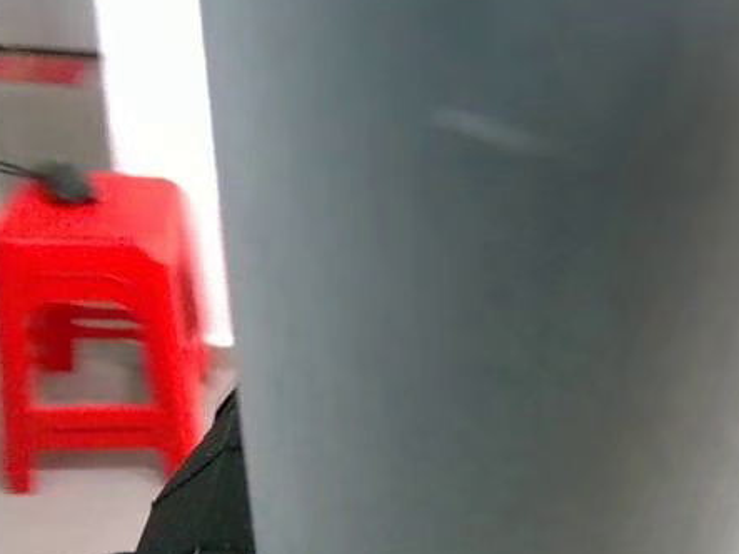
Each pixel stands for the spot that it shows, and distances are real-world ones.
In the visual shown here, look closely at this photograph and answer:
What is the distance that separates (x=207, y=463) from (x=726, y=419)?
0.174 ft

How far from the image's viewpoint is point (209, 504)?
68mm

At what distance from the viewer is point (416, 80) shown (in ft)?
0.13

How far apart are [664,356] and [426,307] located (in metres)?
0.02

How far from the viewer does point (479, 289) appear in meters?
0.04

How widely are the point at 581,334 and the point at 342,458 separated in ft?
0.07

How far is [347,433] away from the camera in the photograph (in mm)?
52

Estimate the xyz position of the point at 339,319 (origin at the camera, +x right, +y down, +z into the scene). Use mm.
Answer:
(-2, 3, 48)

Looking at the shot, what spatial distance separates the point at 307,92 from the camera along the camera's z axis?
1.72 inches

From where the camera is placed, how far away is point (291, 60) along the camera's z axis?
0.04 meters

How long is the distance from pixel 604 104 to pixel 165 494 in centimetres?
6.1

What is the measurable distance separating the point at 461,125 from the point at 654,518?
33 millimetres

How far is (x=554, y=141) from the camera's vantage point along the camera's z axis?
0.131 feet

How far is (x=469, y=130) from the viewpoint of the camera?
0.04m

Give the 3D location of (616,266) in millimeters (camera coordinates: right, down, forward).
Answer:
(16, -1, 42)

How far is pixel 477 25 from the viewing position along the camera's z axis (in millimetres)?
38

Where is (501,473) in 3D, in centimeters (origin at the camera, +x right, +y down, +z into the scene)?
(1.0, 1.4, 4.9)

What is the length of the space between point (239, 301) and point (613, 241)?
1.17 inches
